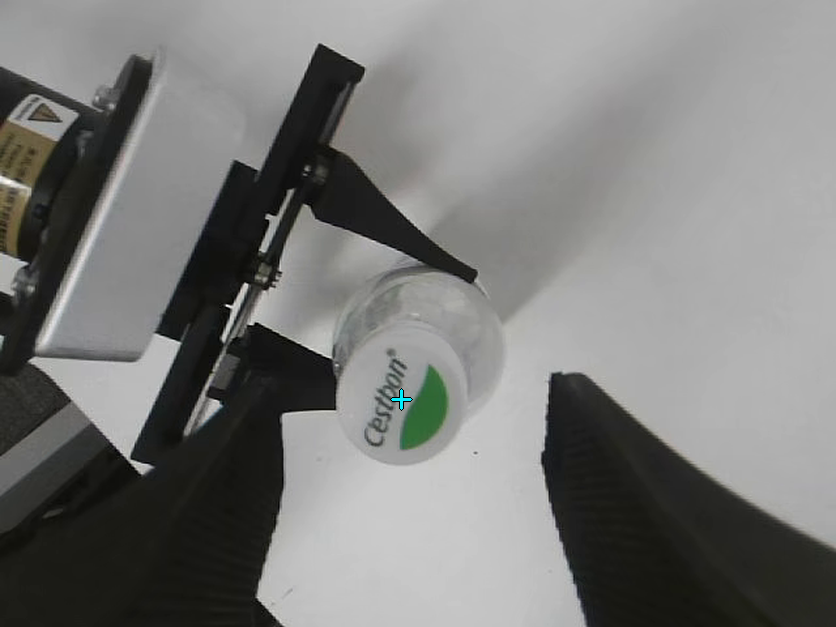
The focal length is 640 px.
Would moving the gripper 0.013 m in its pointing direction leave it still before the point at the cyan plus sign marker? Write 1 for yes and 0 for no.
1
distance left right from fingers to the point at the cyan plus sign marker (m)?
The lateral offset of the point at the cyan plus sign marker from the gripper fingertips is 0.003 m to the left.
